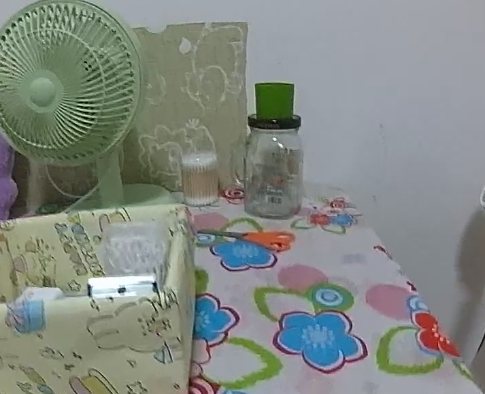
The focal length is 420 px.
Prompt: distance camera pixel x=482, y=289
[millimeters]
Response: 833 millimeters.

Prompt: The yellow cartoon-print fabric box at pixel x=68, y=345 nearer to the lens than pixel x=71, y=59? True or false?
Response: True.

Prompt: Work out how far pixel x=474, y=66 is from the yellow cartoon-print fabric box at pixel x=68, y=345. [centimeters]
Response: 76.9 centimeters.

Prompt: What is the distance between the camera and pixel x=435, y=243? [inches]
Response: 30.9 inches.

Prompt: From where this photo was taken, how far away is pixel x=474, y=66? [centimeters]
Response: 66.9 centimeters.

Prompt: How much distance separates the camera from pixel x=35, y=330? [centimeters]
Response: 23.0 centimeters.

